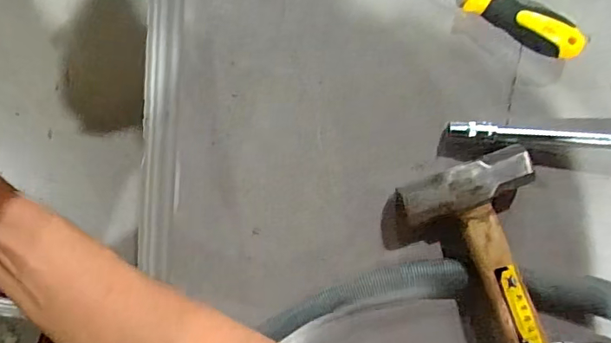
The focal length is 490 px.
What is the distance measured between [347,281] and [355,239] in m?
0.042

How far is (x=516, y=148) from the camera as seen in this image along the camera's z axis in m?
0.443

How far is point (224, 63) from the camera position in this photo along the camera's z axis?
18.62 inches

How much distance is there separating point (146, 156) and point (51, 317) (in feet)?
0.380

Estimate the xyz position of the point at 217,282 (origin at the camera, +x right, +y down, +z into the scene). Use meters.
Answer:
(-0.089, 0.111, 0.484)

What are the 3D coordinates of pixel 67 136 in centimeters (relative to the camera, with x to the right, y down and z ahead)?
(-24.7, -3.6, 48.4)

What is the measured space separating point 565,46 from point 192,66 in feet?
1.088

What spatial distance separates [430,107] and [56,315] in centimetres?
35.3

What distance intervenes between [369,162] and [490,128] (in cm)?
10.9

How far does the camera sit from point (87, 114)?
18.94 inches

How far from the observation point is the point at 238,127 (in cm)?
48.0

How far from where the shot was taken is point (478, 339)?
0.472 metres

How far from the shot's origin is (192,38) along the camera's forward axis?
469 millimetres

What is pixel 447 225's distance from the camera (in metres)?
0.463

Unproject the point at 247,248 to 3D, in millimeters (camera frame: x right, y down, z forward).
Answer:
(-59, 77, 488)

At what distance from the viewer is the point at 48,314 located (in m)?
0.271

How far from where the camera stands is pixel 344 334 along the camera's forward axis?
487mm

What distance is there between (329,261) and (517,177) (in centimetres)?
18.4
